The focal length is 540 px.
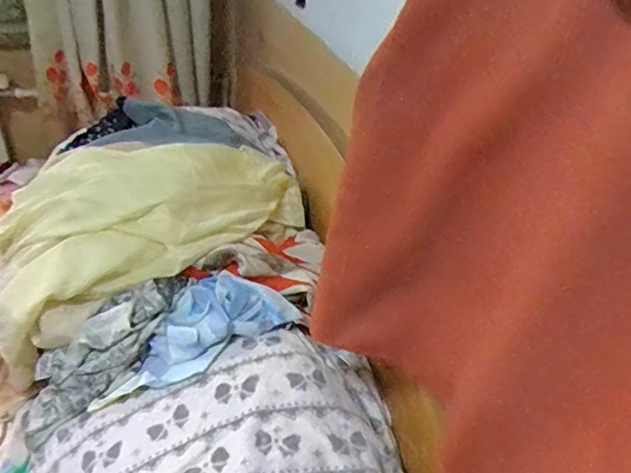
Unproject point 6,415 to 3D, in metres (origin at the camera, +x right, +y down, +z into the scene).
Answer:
(-0.592, 0.344, 0.994)

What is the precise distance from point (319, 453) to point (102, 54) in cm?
131.4

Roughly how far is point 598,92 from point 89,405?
0.816 metres

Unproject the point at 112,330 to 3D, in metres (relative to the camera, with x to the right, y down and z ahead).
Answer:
(-0.333, 0.154, 0.866)

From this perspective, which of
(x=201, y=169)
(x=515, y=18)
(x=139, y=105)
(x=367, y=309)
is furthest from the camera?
(x=139, y=105)

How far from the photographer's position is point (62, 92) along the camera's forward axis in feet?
5.390

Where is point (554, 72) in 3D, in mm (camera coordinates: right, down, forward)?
(222, -152, 531)

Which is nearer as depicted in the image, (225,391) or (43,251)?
(225,391)

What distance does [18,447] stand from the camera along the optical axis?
95.6 cm

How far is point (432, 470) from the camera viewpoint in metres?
0.908

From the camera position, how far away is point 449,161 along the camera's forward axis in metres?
0.637

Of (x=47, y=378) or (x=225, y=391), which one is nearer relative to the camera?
(x=225, y=391)

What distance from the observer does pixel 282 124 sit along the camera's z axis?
7.080ft

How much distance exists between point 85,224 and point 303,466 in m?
0.561

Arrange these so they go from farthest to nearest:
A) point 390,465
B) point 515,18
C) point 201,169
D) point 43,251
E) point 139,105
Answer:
point 139,105
point 201,169
point 43,251
point 390,465
point 515,18

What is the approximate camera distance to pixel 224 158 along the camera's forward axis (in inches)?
43.59

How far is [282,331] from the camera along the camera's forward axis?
0.921 meters

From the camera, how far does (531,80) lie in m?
0.548

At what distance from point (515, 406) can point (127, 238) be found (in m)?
0.694

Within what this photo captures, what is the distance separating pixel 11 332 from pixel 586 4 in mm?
916

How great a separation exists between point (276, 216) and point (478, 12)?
0.660 metres

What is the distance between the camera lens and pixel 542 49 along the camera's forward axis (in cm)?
53.4
